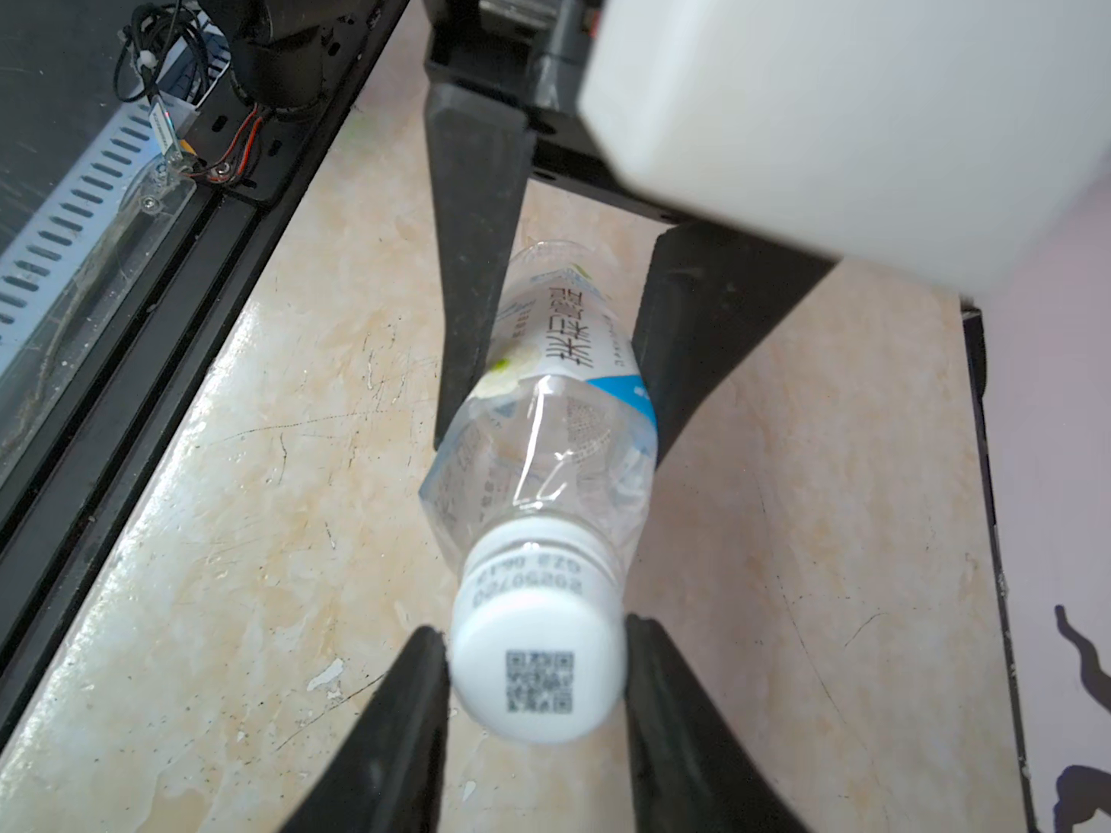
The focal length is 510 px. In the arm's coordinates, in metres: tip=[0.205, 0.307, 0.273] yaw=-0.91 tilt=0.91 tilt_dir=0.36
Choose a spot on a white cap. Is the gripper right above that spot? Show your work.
White cap: at (537, 671)
Spot straight below the gripper: (536, 650)
Gap right in the image ≈ -0.005 m
Gap up in the image ≈ -0.001 m
Image right, in the arm's axes = (cos(yaw), sin(yaw)) = (cos(-0.91), sin(-0.91)) = (0.614, -0.790)
Image up, in the arm's axes = (-sin(yaw), cos(yaw)) = (0.790, 0.614)
Move = gap right × image right + gap up × image up = -0.005 × (0.614, -0.790) + (-0.001) × (0.790, 0.614) = (-0.004, 0.003) m
Target = tip + move = (0.205, 0.307) + (-0.004, 0.003) = (0.201, 0.310) m
Length of the move = √((-0.004)² + 0.003²) = 0.005 m
Lined up (within 0.02 m)? 0.005 < 0.02, so yes
